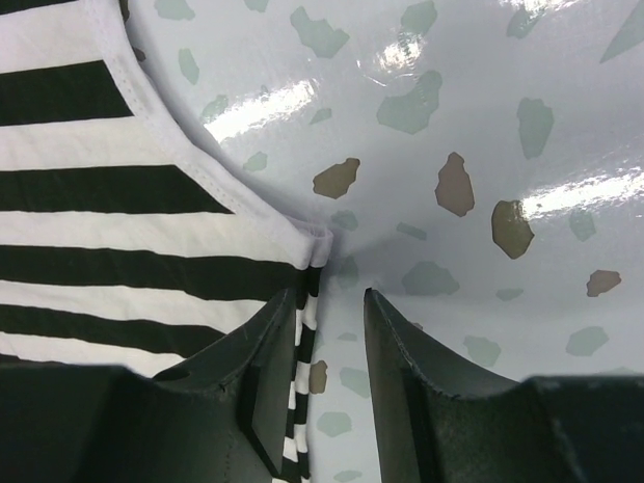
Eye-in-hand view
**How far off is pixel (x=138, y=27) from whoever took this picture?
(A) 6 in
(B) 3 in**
A

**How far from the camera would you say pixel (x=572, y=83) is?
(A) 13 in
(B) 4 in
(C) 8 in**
B

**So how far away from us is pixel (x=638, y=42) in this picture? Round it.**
4 in.

